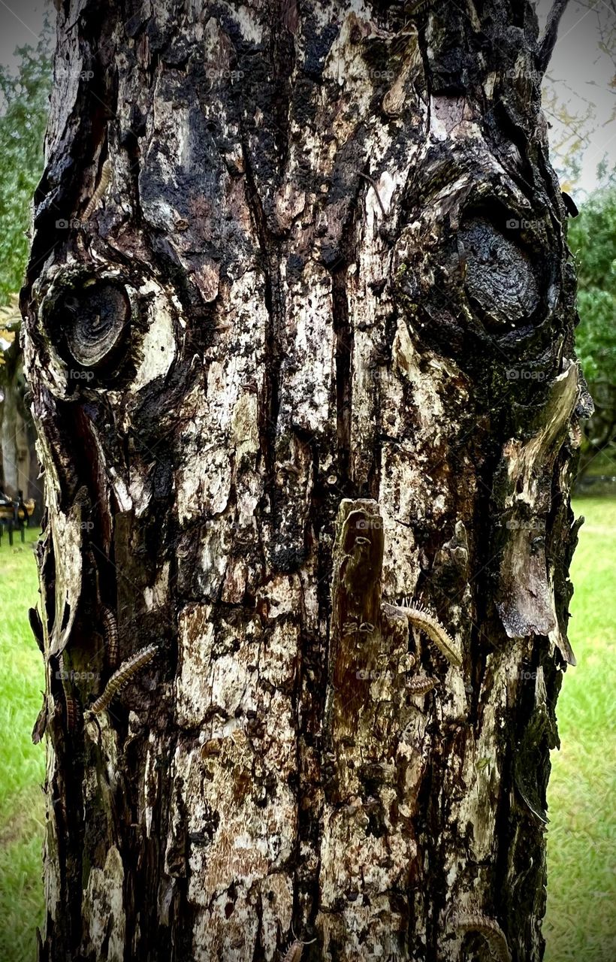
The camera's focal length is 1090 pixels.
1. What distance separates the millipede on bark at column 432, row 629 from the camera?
Roughly 0.497 meters.
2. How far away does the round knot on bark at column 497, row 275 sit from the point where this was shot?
Roughly 0.492 meters.
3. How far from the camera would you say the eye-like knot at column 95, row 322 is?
Roughly 0.500 meters.
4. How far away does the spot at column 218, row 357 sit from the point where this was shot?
Roughly 0.497 meters.
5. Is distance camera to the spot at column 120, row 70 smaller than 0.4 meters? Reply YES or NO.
NO.
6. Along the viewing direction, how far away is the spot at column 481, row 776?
Roughly 0.520 meters.
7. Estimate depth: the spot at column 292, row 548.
Roughly 0.499 meters.
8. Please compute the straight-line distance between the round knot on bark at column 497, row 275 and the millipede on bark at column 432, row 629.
Roughly 0.163 meters.
